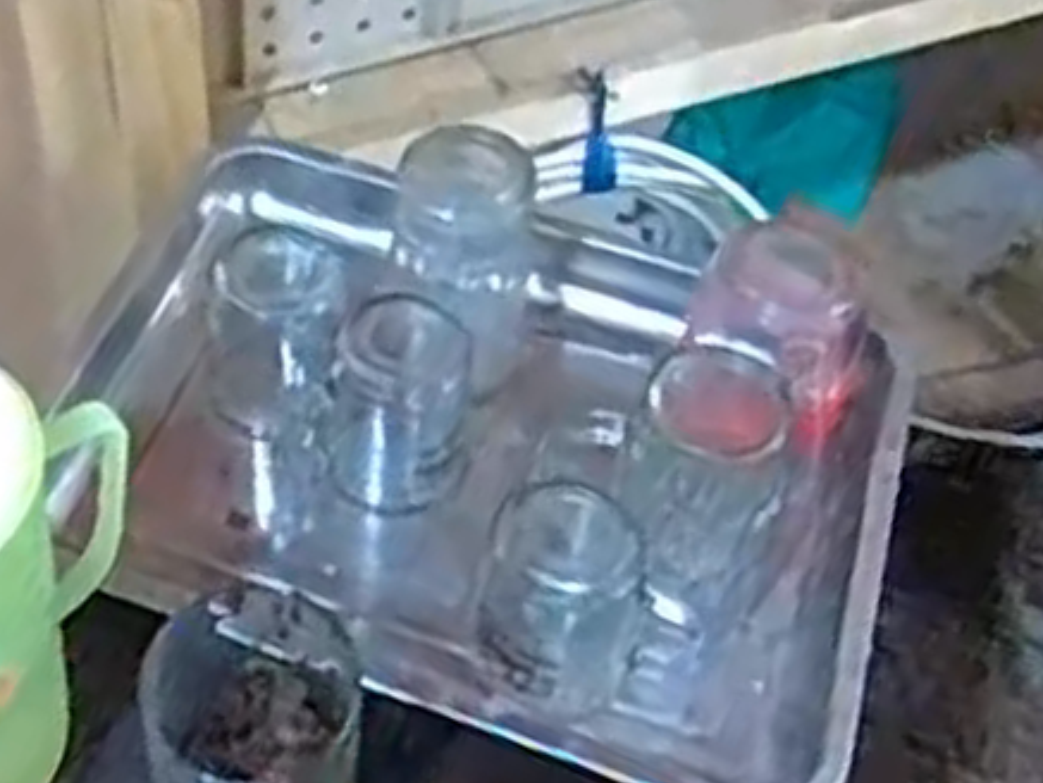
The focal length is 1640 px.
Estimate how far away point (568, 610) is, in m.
0.655
